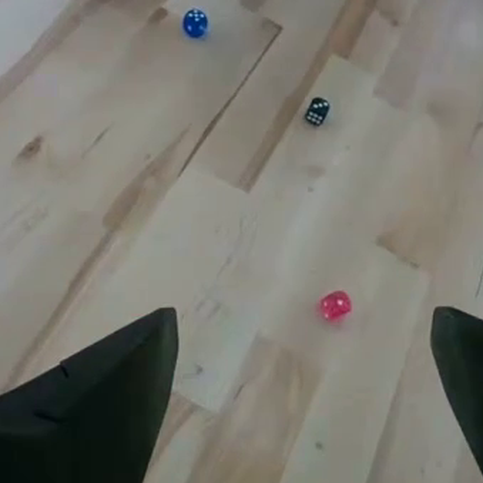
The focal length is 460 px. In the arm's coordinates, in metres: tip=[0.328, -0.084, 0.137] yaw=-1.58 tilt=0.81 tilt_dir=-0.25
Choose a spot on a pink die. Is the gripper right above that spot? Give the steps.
Pink die: at (336, 301)
Where the gripper would land: (217, 395)
Offset right in the image: about 0.066 m
Offset up in the image: about 0.053 m
Image right, in the arm's axes = (cos(yaw), sin(yaw)) = (cos(-1.58), sin(-1.58)) = (-0.009, -1.000)
Image up, in the arm's axes = (-sin(yaw), cos(yaw)) = (1.000, -0.009)
Move = offset right * image right + offset up * image up = 0.066 * (-0.009, -1.000) + 0.053 * (1.000, -0.009) = (0.052, -0.066) m
New position = tip + move = (0.328, -0.084) + (0.052, -0.066) = (0.380, -0.150) m
Length of the move = sqrt(0.052^2 + (-0.066)^2) = 0.084 m
Lined up (within 0.02 m)? 0.084 >= 0.02, so no
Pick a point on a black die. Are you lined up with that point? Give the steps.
Black die: at (317, 111)
Where the gripper would land: (217, 395)
Offset right in the image: about 0.061 m
Offset up in the image: about 0.193 m
Image right, in the arm's axes = (cos(yaw), sin(yaw)) = (cos(-1.58), sin(-1.58)) = (-0.009, -1.000)
Image up, in the arm's axes = (-sin(yaw), cos(yaw)) = (1.000, -0.009)
Move = offset right * image right + offset up * image up = 0.061 * (-0.009, -1.000) + 0.193 * (1.000, -0.009) = (0.192, -0.063) m
New position = tip + move = (0.328, -0.084) + (0.192, -0.063) = (0.520, -0.147) m
Length of the move = sqrt(0.192^2 + (-0.063)^2) = 0.202 m
Lined up (within 0.02 m)? 0.202 >= 0.02, so no
